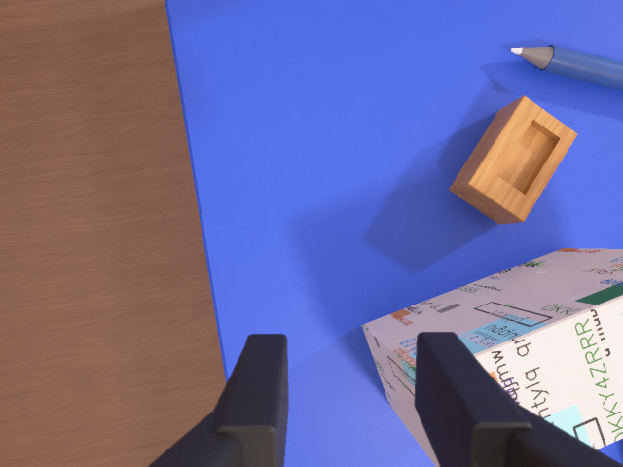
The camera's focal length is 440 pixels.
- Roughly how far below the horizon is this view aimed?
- 84 degrees
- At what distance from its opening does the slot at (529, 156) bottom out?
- 0.6 centimeters
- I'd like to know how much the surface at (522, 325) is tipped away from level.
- 90 degrees
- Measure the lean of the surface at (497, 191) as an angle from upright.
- 90 degrees
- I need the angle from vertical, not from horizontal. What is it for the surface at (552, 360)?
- 90 degrees
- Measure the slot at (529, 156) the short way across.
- 1.9 centimeters
